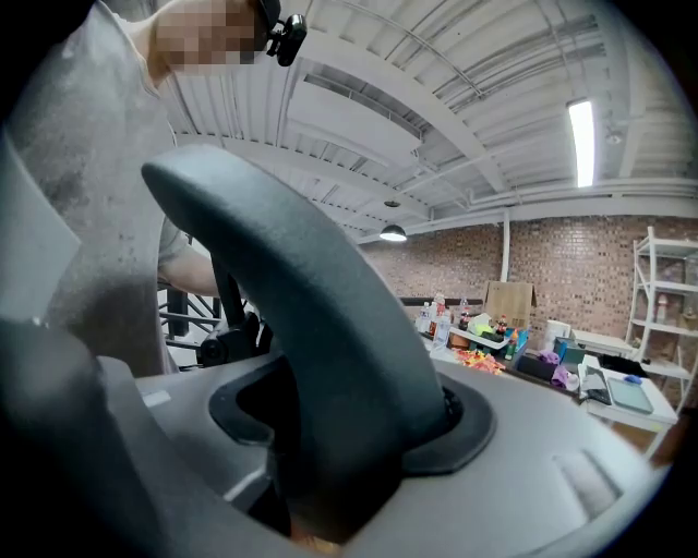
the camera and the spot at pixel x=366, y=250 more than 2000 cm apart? No.
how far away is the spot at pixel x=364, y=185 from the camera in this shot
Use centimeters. About 286.4 cm.
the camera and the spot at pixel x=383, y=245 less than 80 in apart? No.
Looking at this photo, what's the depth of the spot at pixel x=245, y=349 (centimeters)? About 18.8 cm.
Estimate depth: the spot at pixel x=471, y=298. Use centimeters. About 271.2 cm.
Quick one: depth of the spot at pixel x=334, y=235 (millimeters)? About 86 mm.
